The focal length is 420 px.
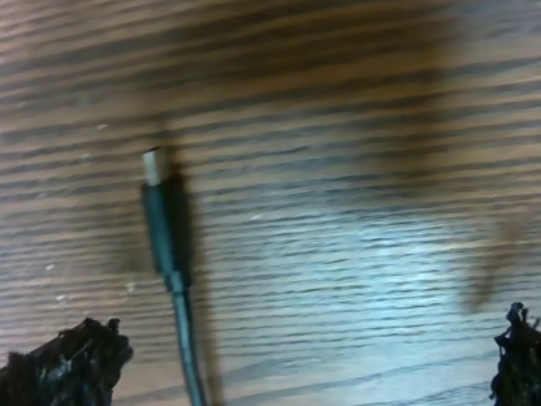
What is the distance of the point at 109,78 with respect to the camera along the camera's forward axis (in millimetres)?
94

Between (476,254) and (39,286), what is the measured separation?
0.387 feet

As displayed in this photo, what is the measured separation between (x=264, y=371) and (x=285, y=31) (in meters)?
0.095

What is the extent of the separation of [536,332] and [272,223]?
62mm

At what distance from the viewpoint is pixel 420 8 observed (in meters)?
0.078

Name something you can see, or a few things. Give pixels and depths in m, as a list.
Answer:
- charger (164, 237): 0.097 m

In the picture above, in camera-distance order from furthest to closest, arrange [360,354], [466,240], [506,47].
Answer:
1. [360,354]
2. [466,240]
3. [506,47]

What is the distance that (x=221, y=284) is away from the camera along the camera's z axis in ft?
0.377

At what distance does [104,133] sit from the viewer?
0.100 meters

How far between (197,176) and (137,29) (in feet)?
0.111

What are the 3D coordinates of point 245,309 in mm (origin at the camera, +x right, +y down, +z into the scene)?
(-7, 29, 118)

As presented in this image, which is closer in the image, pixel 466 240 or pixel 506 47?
pixel 506 47

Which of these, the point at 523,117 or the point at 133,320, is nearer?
the point at 523,117

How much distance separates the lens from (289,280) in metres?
0.111

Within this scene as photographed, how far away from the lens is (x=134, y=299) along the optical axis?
122mm

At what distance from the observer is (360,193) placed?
0.097 meters

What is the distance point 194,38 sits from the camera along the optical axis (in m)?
0.087

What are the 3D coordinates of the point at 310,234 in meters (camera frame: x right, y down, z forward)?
(0.010, 0.008, 0.104)
